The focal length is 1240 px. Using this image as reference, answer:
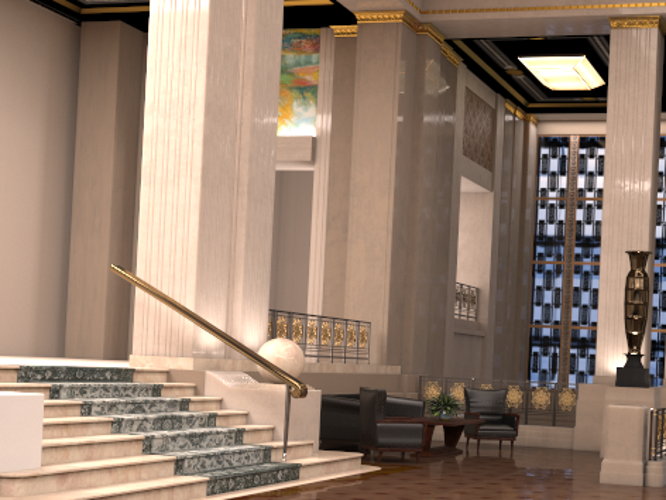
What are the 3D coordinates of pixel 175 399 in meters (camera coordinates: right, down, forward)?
(-1.48, 1.42, 11.97)

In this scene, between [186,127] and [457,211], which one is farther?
[457,211]

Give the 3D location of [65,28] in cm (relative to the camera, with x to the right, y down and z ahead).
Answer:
(-421, -349, 2084)

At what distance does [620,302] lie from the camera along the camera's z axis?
17.8 metres

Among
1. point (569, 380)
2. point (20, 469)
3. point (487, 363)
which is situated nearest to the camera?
point (20, 469)

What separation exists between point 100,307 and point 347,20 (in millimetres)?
5939

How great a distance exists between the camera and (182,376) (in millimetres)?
13040

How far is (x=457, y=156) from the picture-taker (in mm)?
21457

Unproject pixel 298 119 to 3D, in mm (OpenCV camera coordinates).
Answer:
(-522, -2051, 20108)

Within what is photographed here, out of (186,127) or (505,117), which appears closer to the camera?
(186,127)

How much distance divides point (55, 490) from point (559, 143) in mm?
18787

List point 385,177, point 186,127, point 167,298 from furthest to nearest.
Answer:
point 385,177, point 186,127, point 167,298

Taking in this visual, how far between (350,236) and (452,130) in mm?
3450

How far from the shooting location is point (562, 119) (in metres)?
25.8

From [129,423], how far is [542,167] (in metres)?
16.7

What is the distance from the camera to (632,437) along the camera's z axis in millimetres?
12333

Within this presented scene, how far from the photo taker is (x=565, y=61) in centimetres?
2119

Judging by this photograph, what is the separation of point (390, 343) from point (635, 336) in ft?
12.8

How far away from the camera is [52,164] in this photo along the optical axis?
20.5 meters

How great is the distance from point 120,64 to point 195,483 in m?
11.9

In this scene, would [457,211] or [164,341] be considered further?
[457,211]

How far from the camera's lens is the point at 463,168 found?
72.0 ft

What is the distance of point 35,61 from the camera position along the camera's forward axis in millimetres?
20130
